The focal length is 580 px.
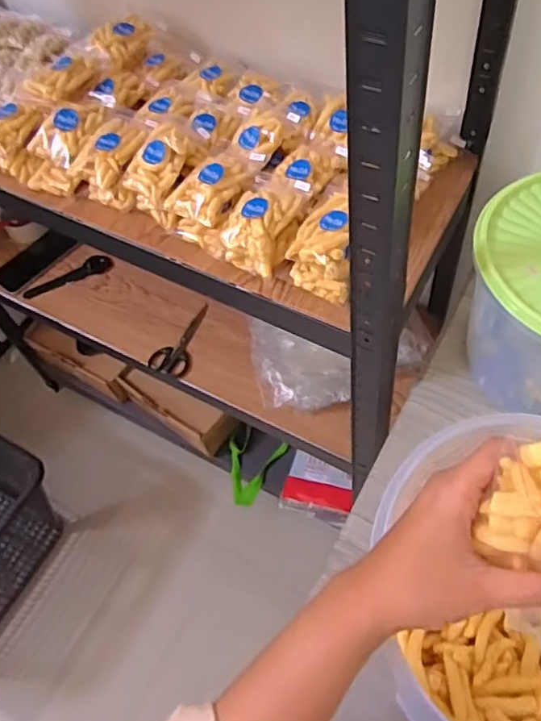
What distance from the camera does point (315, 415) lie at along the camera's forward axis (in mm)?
920

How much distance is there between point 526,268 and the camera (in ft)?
1.59

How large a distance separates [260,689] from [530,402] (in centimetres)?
41.0

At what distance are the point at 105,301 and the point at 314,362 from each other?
1.477ft

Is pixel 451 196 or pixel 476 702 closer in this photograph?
pixel 476 702

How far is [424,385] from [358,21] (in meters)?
0.42

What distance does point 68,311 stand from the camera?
114.4cm

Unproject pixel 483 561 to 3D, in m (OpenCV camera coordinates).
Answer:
(0.113, 0.103, 0.316)

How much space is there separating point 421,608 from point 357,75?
296 millimetres

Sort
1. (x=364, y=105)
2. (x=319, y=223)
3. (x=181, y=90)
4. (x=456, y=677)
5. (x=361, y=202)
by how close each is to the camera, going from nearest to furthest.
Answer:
(x=364, y=105) → (x=361, y=202) → (x=456, y=677) → (x=319, y=223) → (x=181, y=90)

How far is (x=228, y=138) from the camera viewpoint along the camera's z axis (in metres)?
0.68

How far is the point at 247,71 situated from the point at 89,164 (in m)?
0.24

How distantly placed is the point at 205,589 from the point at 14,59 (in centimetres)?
103.2

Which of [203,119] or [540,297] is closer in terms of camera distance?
[540,297]

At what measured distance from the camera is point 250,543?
1.27 meters

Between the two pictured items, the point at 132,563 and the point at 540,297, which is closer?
the point at 540,297

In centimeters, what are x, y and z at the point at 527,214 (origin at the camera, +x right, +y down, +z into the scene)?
(24.2, -13.8, 51.4)

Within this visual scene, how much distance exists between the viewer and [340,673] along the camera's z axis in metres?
0.33

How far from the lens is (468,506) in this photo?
31.2 cm

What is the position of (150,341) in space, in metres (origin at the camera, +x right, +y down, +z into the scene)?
(-0.207, -0.042, 1.054)

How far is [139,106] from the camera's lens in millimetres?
746

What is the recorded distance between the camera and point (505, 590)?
12.02 inches

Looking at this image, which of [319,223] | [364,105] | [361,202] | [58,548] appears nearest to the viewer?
[364,105]
